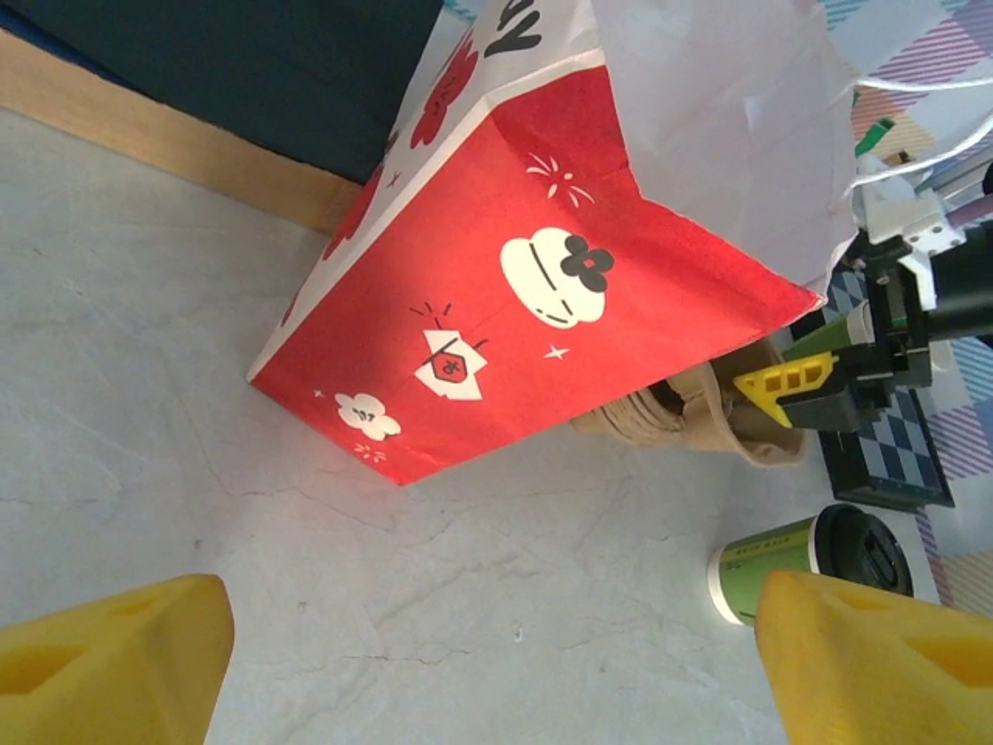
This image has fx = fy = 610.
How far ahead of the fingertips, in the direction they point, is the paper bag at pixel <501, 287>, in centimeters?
13.6
